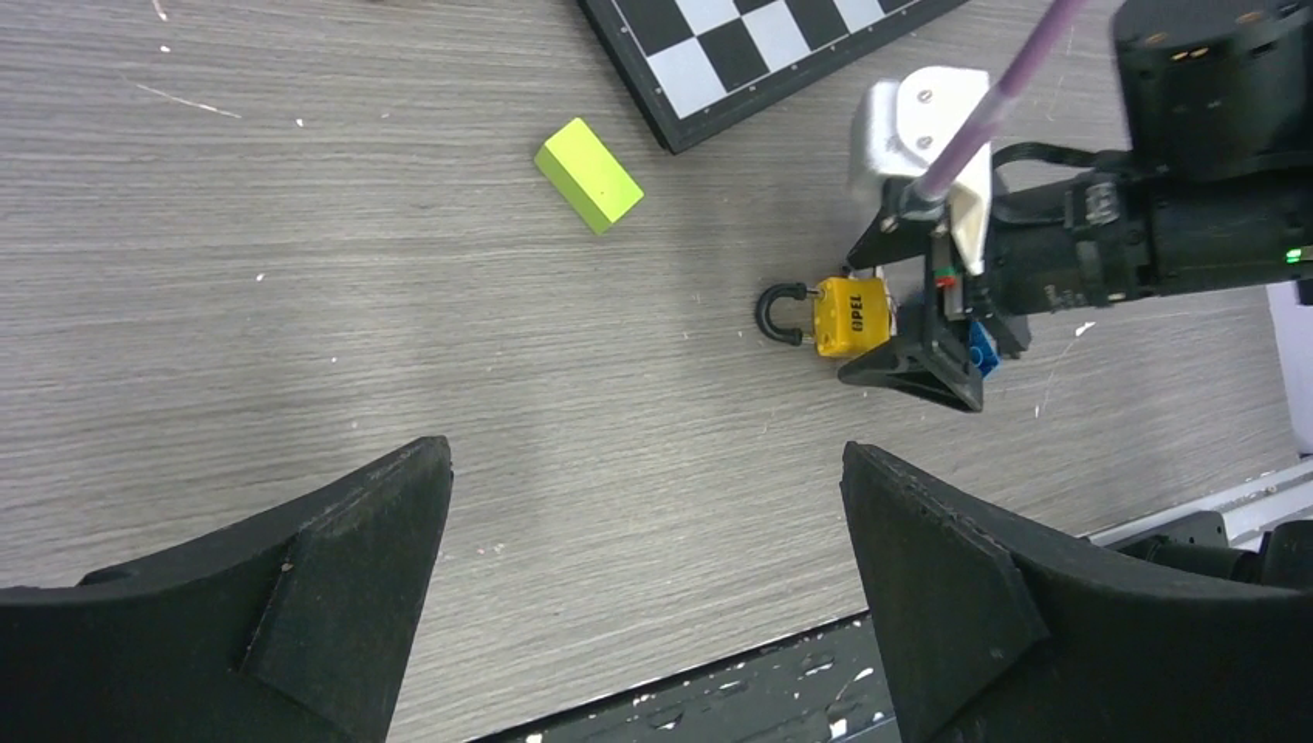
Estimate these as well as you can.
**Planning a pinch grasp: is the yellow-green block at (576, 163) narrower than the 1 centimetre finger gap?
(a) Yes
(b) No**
(b)

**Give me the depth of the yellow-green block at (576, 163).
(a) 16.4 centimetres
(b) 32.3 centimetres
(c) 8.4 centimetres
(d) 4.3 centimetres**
(b)

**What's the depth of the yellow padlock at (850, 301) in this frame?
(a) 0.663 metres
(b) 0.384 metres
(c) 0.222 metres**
(b)

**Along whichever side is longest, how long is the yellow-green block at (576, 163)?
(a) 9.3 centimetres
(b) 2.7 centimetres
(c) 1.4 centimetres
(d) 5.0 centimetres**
(d)

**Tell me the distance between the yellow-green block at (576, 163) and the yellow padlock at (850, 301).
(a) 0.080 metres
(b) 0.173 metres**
(b)

